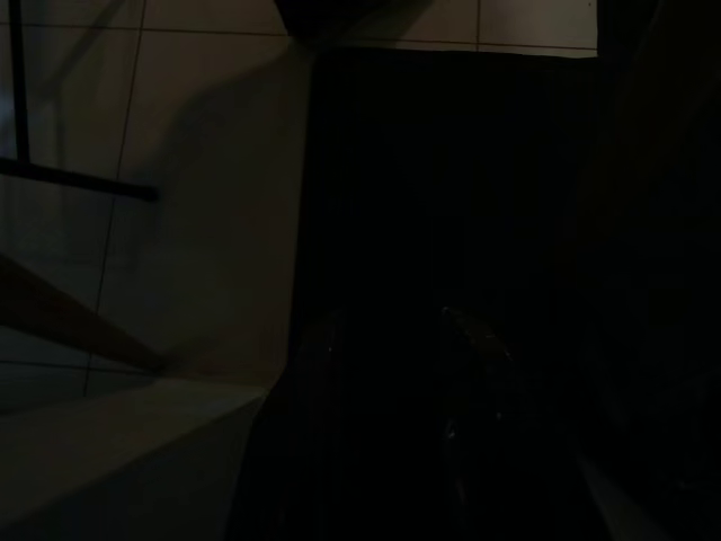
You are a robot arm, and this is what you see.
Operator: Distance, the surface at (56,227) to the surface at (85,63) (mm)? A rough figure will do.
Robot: That's roughly 314 millimetres.
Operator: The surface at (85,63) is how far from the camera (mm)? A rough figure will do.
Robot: Maybe 836 millimetres.
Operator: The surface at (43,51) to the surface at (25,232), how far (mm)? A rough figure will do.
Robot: Close to 350 millimetres.
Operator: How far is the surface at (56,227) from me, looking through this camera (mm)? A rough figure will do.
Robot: 794 millimetres, roughly.
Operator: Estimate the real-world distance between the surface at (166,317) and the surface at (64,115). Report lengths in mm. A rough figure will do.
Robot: My estimate is 429 millimetres.
